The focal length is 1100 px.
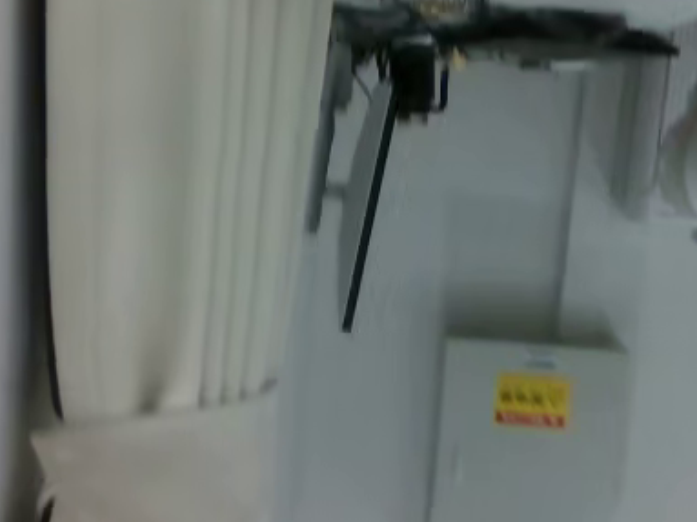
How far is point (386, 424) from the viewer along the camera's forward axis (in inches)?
113.57

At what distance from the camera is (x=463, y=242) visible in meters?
2.839

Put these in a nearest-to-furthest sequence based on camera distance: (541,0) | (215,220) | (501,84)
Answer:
1. (215,220)
2. (541,0)
3. (501,84)

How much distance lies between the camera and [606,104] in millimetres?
2780

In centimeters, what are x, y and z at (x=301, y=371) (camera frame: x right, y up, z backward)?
(-12.3, -29.0, -289.6)

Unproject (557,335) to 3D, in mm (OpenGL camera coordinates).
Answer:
(539, -193, -2834)

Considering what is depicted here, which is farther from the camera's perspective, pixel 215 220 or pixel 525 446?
pixel 525 446

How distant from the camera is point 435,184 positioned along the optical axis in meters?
2.832

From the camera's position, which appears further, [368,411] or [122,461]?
[368,411]

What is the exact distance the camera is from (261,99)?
755 mm

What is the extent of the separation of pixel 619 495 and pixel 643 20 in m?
1.651

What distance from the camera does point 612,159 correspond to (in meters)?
2.788

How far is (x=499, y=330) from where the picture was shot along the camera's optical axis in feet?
9.337

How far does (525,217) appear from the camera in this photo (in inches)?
111.09

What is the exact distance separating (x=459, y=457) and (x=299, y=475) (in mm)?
424

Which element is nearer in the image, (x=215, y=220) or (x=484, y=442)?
(x=215, y=220)

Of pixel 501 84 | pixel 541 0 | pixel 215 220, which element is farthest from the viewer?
pixel 501 84

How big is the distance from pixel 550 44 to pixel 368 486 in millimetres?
1626

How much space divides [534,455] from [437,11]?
1597mm

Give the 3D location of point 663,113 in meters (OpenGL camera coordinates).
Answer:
(0.726, 0.341, -2.528)

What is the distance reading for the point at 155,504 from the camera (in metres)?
0.750

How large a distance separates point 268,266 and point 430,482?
219.9 centimetres

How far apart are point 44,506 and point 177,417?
0.381ft
